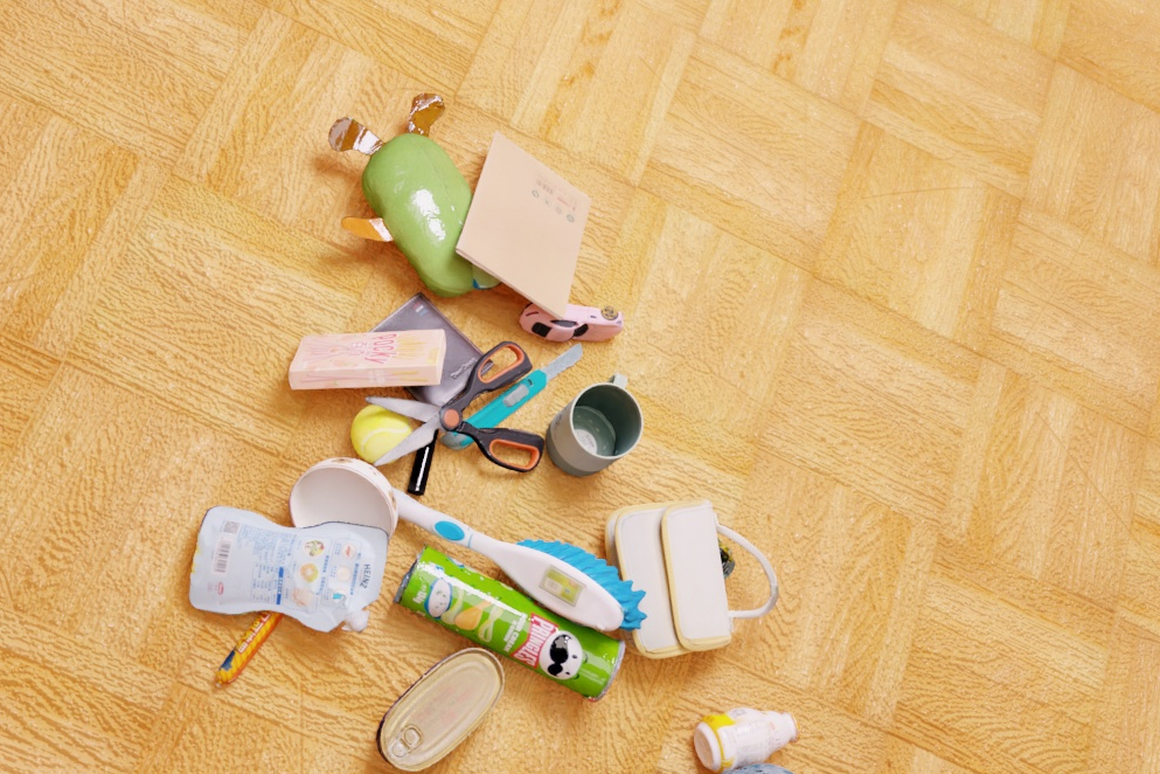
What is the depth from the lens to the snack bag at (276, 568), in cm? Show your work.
Opposite edges: (193, 553), (381, 585)
Physical span across the line of sight ≈ 19.1 cm
Span in pixels = √((381 − 193)² + (585 − 553)²) = 191 px
Focal length ≈ 1070 px
Distance = focal length × physical span ÷ span in pixels = 1070 × 19.1 ÷ 191 = 107.0 cm
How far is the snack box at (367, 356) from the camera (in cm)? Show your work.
Opposite edges: (291, 362), (444, 357)
Physical span across the line of sight ≈ 16.3 cm
Span in pixels = √((444 − 291)² + (362 − 357)²) = 153 px
Distance = focal length × physical span ÷ span in pixels = 1070 × 16.3 ÷ 153 = 114.0 cm
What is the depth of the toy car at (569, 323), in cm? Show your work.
Opposite edges: (519, 321), (623, 323)
Physical span across the line of sight ≈ 12.0 cm
Span in pixels = √((623 − 519)² + (323 − 321)²) = 104 px
Distance = focal length × physical span ÷ span in pixels = 1070 × 12.0 ÷ 104 = 123.5 cm
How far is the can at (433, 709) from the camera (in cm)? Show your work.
Opposite edges: (388, 763), (496, 655)
Physical span across the line of sight ≈ 15.5 cm
Span in pixels = √((496 − 388)² + (763 − 655)²) = 153 px
Distance = focal length × physical span ÷ span in pixels = 1070 × 15.5 ÷ 153 = 108.4 cm
